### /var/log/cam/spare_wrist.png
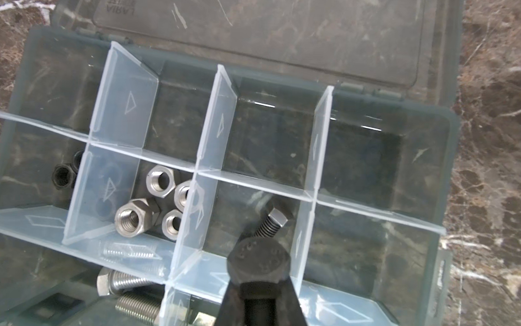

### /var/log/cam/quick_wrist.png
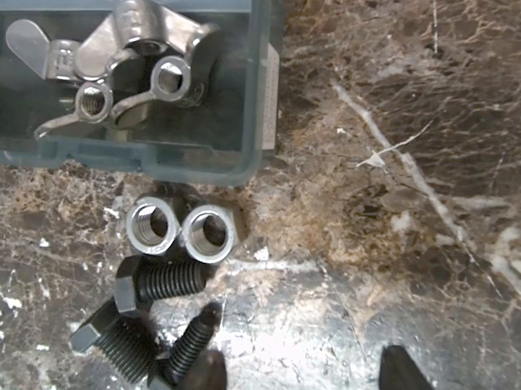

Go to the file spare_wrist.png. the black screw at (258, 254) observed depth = 3in
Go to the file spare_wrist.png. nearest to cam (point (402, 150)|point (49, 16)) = Point (402, 150)
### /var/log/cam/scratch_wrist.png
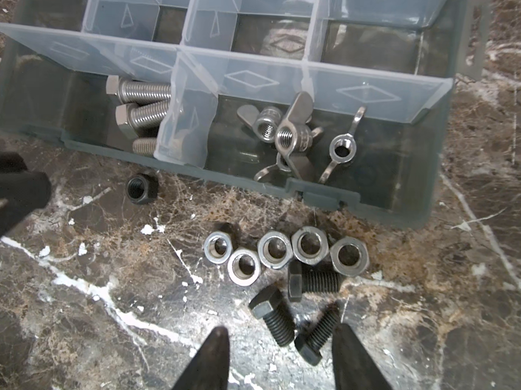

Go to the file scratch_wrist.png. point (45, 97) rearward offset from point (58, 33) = 2in
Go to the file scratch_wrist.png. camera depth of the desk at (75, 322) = 9in
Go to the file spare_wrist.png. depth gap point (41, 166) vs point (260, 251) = 4in
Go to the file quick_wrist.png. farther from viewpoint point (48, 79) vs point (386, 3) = Point (48, 79)
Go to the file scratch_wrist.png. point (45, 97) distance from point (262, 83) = 7in
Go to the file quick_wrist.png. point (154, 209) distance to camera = 7in
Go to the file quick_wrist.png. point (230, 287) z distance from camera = 7in
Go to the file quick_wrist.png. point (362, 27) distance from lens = 6in
